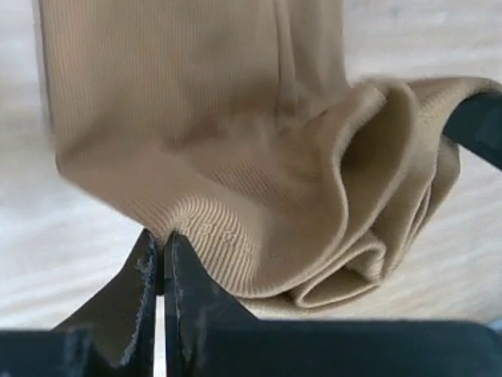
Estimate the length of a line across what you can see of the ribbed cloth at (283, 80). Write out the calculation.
Physical size ≈ 16.6 cm
Endpoints: (47, 80), (487, 80)
Size in the image = 487 − 47 = 440 px
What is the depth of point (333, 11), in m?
0.270
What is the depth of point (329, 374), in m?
0.032
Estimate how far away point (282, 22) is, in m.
0.255
